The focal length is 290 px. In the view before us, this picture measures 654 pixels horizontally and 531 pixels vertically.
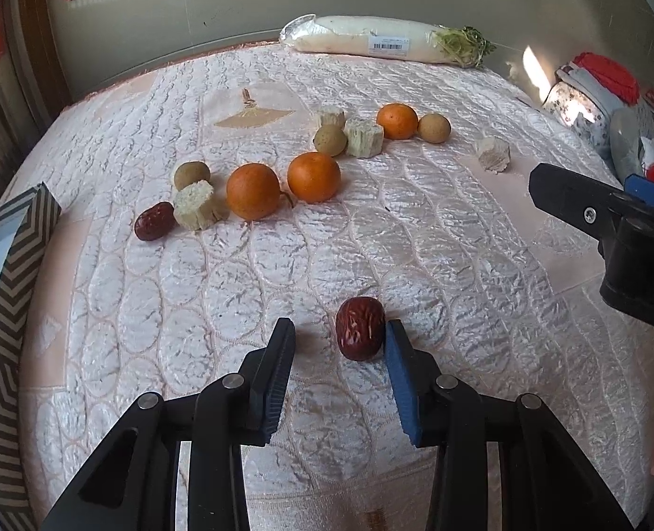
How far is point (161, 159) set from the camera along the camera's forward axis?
0.21 meters

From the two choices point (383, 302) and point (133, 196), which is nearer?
point (383, 302)

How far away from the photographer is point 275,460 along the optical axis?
0.318 feet

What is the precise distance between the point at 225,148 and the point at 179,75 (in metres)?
0.28

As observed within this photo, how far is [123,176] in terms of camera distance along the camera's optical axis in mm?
196

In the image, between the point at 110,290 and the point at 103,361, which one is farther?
the point at 110,290

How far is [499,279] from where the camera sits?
0.14 m

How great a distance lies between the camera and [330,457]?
98 millimetres

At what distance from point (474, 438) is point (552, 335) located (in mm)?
115

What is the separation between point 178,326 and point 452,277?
14.3cm

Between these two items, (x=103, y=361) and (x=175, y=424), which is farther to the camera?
(x=103, y=361)

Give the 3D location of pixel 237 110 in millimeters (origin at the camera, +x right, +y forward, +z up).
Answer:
(-91, 250, 153)

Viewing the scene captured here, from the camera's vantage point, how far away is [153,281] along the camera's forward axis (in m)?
0.14

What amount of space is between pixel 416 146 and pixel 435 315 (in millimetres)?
148

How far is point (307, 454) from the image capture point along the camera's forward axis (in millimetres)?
99

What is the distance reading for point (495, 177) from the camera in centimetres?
19.5

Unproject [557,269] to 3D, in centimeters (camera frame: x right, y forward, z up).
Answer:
(15.1, 14.7, -0.4)

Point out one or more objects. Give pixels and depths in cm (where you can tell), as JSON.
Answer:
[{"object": "red jujube", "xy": [360, 328], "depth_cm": 11.3}, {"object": "zigzag-patterned tray", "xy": [7, 291]}]
